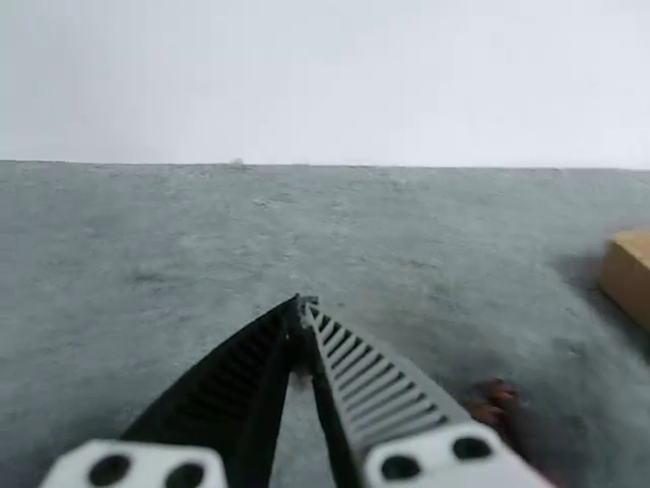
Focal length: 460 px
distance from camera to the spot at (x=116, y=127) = 0.427 metres
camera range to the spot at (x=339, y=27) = 0.398 metres
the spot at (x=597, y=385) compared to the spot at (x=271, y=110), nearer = The spot at (x=597, y=385)
